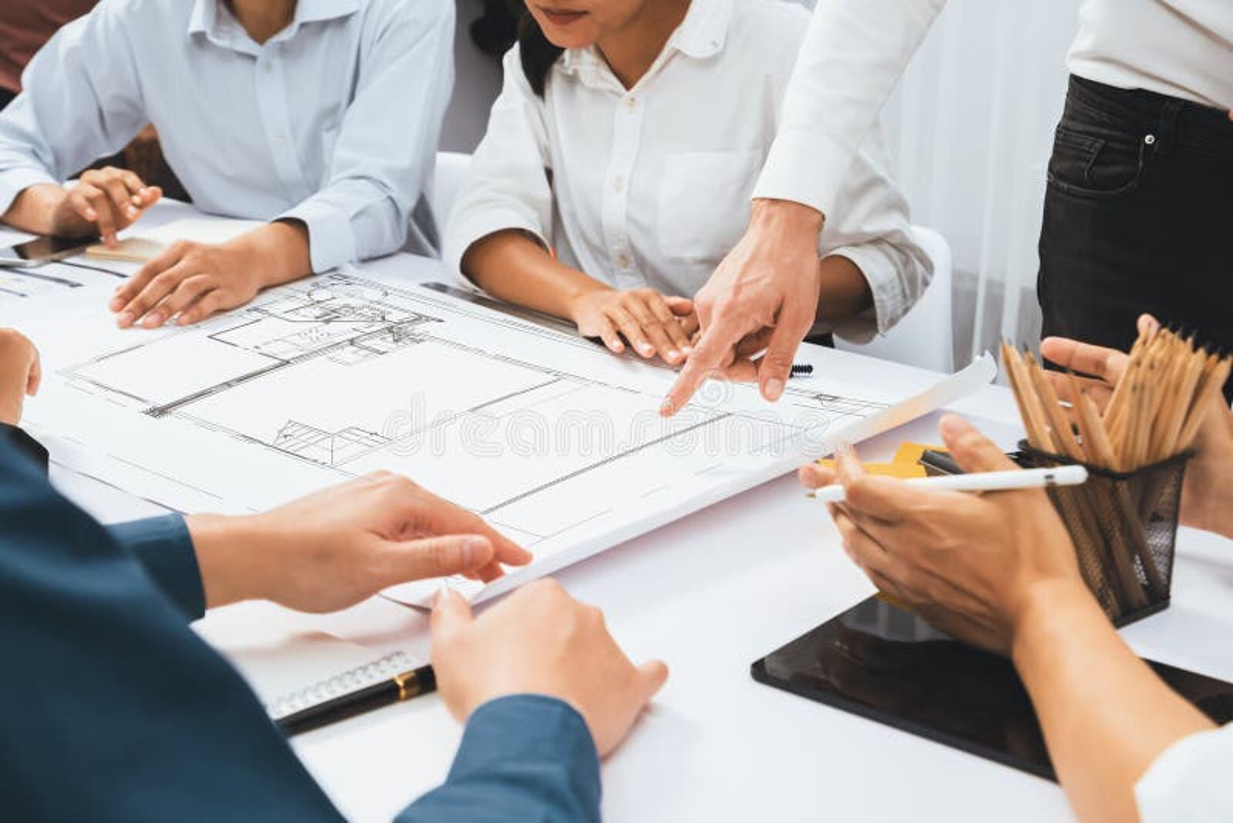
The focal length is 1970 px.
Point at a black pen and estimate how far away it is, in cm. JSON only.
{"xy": [361, 700], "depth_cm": 121.0}
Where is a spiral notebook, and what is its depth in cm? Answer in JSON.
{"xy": [295, 658], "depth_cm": 125.6}
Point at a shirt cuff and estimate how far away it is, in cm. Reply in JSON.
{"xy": [167, 558], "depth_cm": 128.4}
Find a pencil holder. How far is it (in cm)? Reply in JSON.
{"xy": [1121, 530], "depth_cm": 125.4}
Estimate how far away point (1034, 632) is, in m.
1.167
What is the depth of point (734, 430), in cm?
155.1
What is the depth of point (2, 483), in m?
0.871
